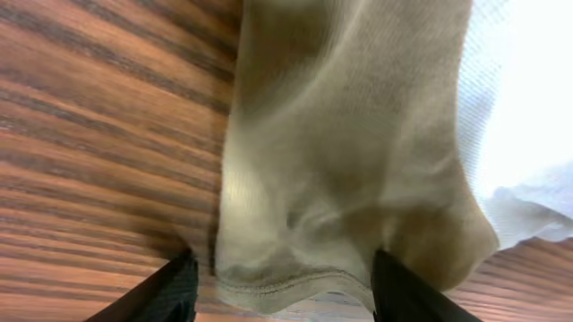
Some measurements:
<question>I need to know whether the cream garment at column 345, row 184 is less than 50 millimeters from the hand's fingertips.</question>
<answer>Yep.</answer>
